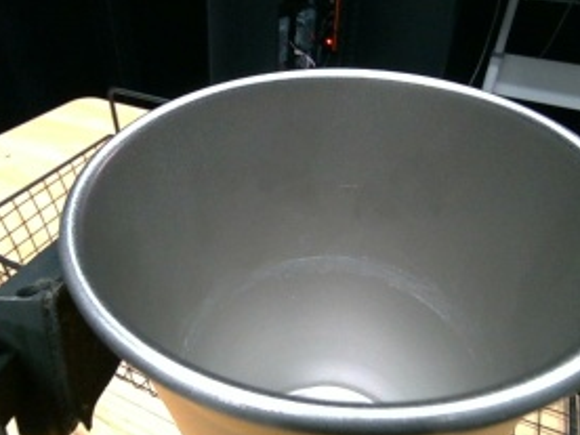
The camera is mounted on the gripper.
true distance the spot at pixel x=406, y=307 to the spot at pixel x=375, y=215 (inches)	1.1
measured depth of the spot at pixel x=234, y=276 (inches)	4.7
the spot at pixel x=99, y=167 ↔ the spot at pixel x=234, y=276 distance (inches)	2.0
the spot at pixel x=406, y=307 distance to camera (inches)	4.9
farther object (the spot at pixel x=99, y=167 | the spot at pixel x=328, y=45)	spot at pixel x=328, y=45
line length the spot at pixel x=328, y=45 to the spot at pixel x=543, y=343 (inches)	78.7
